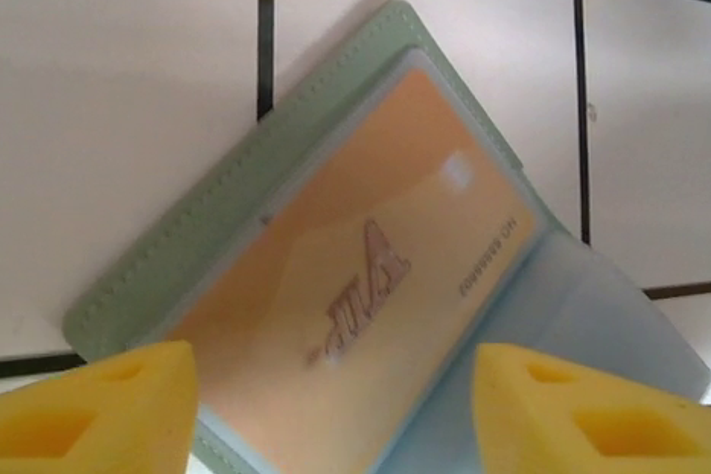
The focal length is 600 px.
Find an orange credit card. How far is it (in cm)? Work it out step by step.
Pixel: (323, 334)
Edges: (239, 441), (488, 148)
Size in the image = √((488 - 239)² + (441 - 148)²) = 385 px
True size ≈ 9.2 cm
Distance from the camera = focal length × true size / size in the image = 600 × 9.2 / 385 = 14.3 cm
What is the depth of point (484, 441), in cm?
8.8
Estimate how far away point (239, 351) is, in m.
0.124
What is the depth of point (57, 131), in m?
0.116
